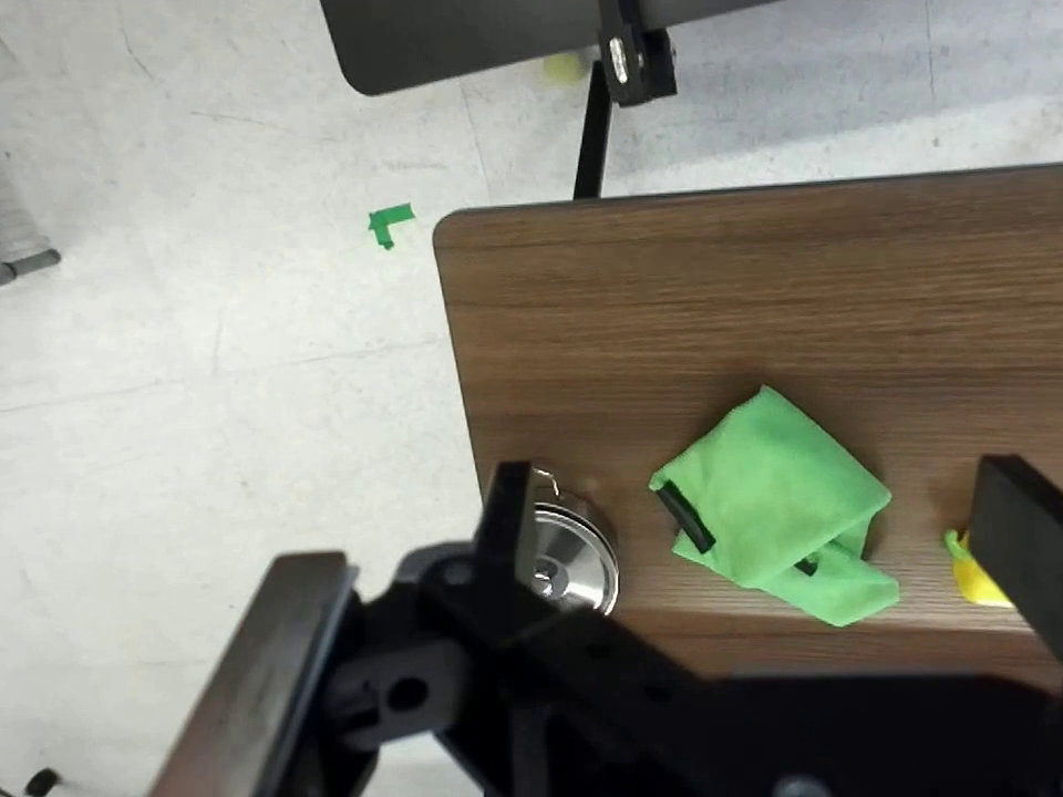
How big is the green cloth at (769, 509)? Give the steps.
True span ≈ 15.3 cm
Endpoints: (695, 441), (880, 611)
Span in the image = √((880 - 695)² + (611 - 441)²) = 251 px
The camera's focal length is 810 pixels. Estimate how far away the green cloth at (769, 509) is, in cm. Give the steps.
Depth = focal length × true span / span in the image = 810 × 15.3 / 251 = 49.4 cm
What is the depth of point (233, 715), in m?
0.09
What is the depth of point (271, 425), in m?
1.48
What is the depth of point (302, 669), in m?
0.09
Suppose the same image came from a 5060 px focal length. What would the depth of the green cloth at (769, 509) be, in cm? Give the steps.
Depth = focal length × true span / span in the image = 5060 × 15.3 / 251 = 308.4 cm
